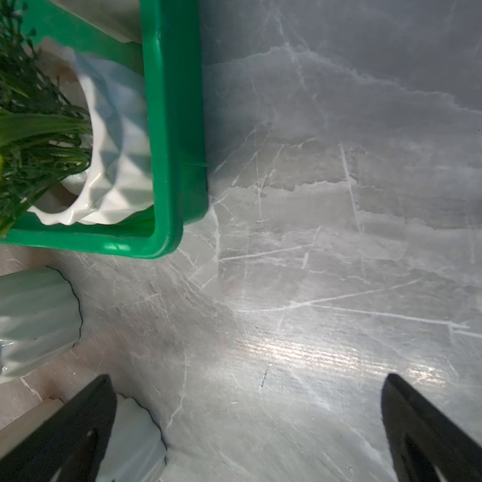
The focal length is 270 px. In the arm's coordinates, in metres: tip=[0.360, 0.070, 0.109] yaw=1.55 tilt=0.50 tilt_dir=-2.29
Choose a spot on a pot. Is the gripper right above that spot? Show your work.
Pot: at (18, 310)
Spot straight below the gripper: (305, 296)
Error right in the picture ≈ -0.239 m
Error up in the picture ≈ -0.033 m
Picture right, in the arm's axes = (cos(yaw), sin(yaw)) = (cos(1.55), sin(1.55)) = (0.021, 1.000)
Picture up, in the arm's axes = (-sin(yaw), cos(yaw)) = (-1.000, 0.021)
Move = error right * picture right + error up * picture up = -0.239 * (0.021, 1.000) + (-0.033) * (-1.000, 0.021) = (0.028, -0.240) m
Goal = tip + move = (0.360, 0.070) + (0.028, -0.240) = (0.388, -0.170) m
Length of the move = sqrt(0.028^2 + (-0.240)^2) = 0.242 m
Lined up (within 0.02 m)? 0.242 >= 0.02, so no
